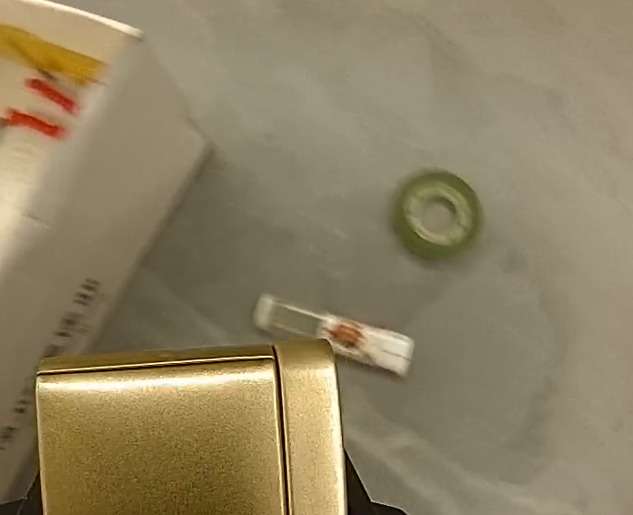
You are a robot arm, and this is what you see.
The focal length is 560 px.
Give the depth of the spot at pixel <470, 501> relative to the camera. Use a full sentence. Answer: The spot at pixel <470, 501> has a depth from the camera of 27.6 centimetres.
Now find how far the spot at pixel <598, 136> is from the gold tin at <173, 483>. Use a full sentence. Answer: The Euclidean distance from the gold tin at <173, 483> to the spot at pixel <598, 136> measures 33.0 centimetres.
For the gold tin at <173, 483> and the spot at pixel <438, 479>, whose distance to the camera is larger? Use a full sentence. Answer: Between the gold tin at <173, 483> and the spot at pixel <438, 479>, the greater distance from the camera belongs to the spot at pixel <438, 479>.
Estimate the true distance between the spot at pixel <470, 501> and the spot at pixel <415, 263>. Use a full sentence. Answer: The spot at pixel <470, 501> and the spot at pixel <415, 263> are 13.2 centimetres apart.
